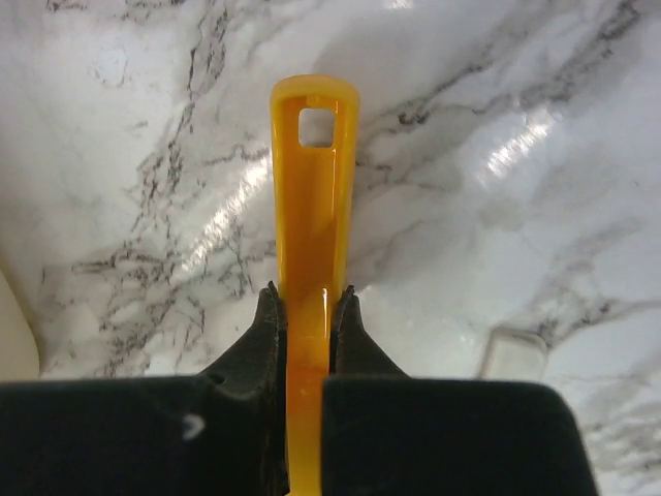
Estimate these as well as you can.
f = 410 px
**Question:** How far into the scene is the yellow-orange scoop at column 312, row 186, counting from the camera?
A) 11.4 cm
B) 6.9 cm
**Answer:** A

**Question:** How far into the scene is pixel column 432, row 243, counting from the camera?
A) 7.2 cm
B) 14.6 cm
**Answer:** B

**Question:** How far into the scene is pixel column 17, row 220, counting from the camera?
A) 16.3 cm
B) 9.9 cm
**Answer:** A

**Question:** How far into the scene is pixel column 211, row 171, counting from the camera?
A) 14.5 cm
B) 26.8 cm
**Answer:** A

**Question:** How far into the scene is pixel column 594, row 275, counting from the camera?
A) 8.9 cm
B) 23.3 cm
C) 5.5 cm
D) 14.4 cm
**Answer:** D

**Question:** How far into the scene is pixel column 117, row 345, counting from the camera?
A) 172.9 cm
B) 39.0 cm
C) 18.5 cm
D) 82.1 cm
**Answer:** C

